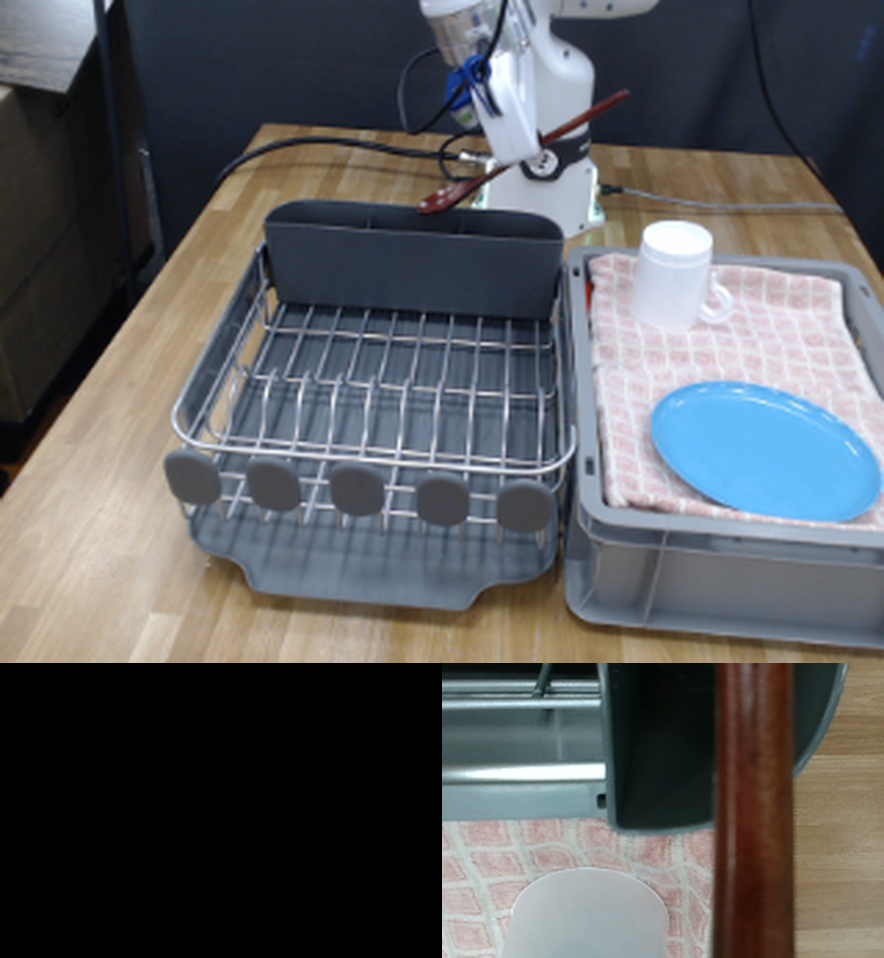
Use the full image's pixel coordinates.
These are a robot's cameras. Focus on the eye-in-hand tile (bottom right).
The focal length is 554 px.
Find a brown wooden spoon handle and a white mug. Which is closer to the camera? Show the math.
Brown wooden spoon handle: pixel (748, 804), depth ~ 7.7 cm
White mug: pixel (586, 940), depth ~ 21.7 cm
Depths: 7.7 < 21.7
Closer to the camera: brown wooden spoon handle
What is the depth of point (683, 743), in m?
0.180
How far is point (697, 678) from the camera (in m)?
0.213
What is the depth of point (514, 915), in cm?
24.7
